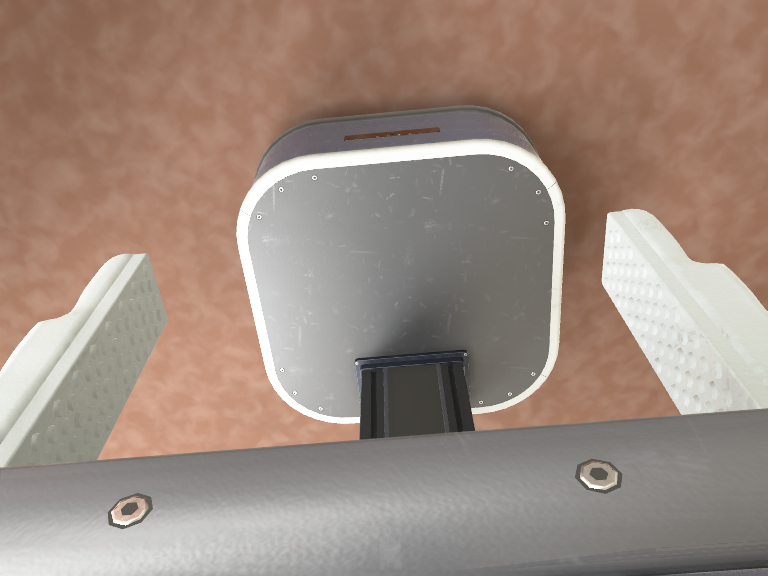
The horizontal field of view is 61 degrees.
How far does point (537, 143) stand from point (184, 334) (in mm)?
778

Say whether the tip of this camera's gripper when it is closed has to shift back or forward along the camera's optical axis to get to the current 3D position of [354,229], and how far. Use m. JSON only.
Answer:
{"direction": "forward", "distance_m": 0.781}

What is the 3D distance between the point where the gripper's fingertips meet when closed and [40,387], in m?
0.080

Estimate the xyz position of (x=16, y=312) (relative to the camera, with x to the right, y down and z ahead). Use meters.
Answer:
(-0.727, 0.048, 1.300)

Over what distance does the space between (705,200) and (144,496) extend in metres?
1.297

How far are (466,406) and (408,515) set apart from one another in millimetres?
901

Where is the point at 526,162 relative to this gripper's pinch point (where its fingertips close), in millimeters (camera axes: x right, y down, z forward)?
(196, -167, 734)

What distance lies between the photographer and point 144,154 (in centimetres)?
114.3

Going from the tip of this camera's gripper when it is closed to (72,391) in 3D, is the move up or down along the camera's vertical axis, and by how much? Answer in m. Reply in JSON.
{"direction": "down", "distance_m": 0.024}

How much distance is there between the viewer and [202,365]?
53.97 inches

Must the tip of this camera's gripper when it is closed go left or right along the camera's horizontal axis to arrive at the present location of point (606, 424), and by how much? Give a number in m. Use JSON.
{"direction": "right", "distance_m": 0.027}

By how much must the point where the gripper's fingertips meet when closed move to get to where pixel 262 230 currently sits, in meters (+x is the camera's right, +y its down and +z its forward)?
(-0.173, -0.078, 0.780)

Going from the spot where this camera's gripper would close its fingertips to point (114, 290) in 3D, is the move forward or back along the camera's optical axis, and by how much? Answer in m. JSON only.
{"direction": "back", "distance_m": 0.019}

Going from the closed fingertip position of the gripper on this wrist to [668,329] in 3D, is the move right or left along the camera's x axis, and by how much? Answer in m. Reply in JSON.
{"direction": "right", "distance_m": 0.055}

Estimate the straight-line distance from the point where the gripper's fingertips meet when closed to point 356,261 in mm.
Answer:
808

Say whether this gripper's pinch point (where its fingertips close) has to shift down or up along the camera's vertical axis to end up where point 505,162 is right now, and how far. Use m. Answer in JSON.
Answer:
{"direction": "up", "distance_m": 0.166}

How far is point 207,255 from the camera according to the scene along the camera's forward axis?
4.077ft

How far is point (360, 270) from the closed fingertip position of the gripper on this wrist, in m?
0.815

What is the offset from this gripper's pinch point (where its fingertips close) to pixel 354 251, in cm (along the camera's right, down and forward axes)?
(-4.2, -4.8, 79.8)

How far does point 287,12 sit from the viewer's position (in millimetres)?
1031
